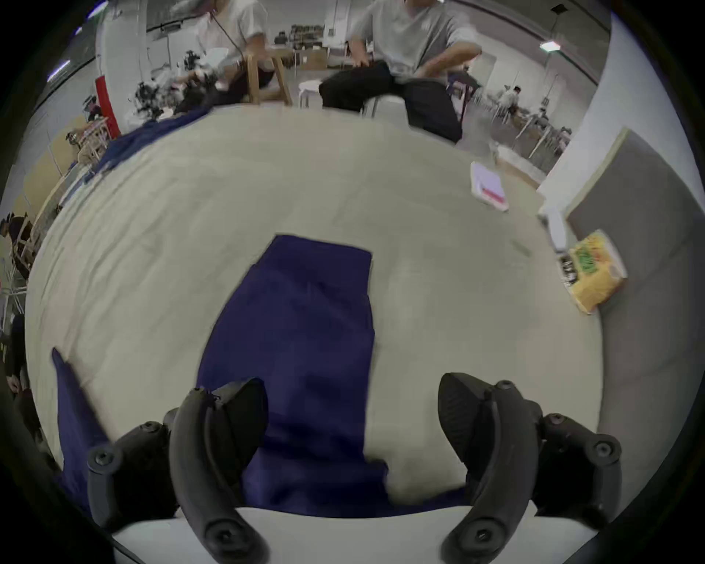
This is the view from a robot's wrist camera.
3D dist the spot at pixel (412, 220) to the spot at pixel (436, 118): 25.4 inches
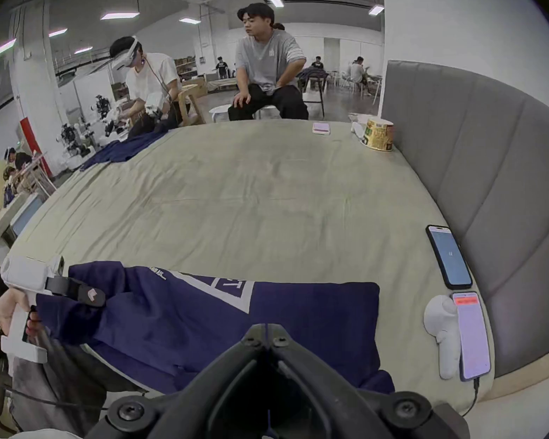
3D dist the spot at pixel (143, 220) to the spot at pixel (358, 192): 21.5 inches
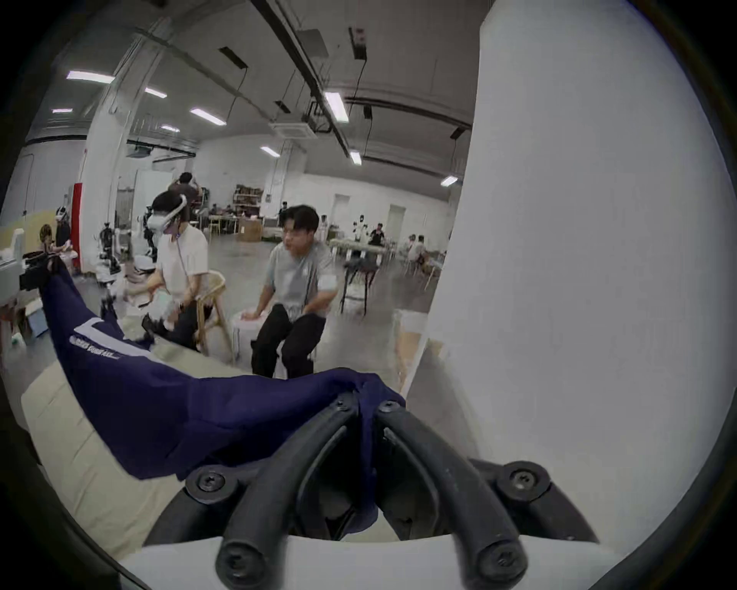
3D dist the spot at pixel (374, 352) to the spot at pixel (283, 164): 303.3 inches
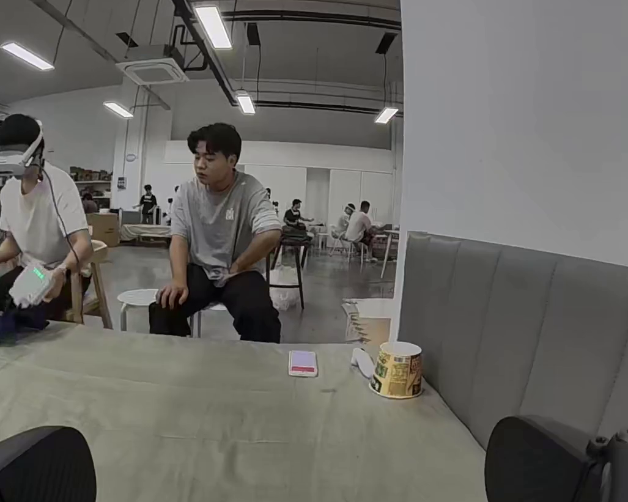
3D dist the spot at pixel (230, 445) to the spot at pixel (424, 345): 22.0 inches
